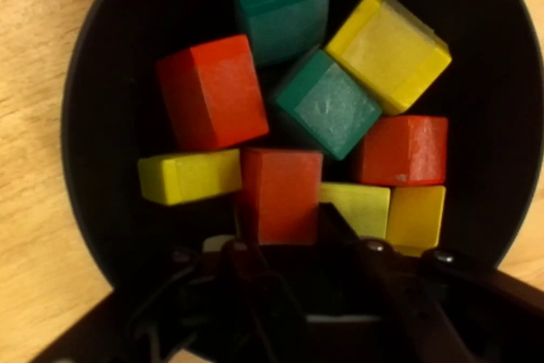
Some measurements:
- How much jaw opening does the red block require (centimetres)? Digits only.
= 3.1
- Please compute the straight-line distance between the red block near (286, 197) and the black bowl near (103, 136). (Unit: centimetres) Digits only.
= 7.4
- depth of the black bowl
(Unit: centimetres) Digits only.
= 15.0
